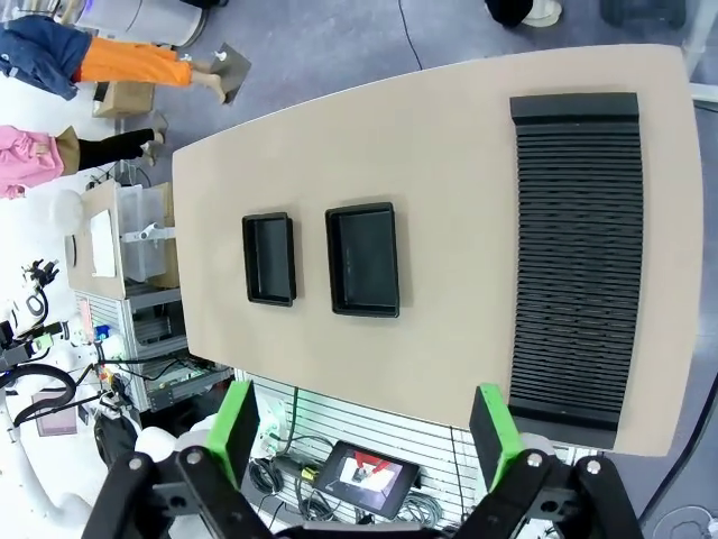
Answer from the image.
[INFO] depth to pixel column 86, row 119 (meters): 2.81
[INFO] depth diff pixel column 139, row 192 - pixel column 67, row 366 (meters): 0.49
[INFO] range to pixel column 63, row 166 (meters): 2.11
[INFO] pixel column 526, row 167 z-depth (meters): 0.51
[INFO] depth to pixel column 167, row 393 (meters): 1.98
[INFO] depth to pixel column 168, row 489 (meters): 0.08
